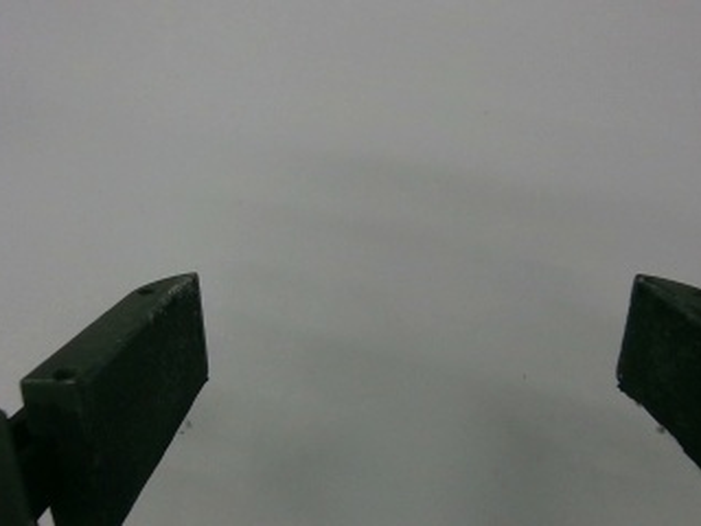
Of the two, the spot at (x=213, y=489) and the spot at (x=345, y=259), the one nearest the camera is the spot at (x=213, y=489).
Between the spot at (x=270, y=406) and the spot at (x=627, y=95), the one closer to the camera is the spot at (x=270, y=406).
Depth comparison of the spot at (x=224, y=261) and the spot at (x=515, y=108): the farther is the spot at (x=515, y=108).
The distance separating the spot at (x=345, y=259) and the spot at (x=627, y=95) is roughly 137 millimeters.
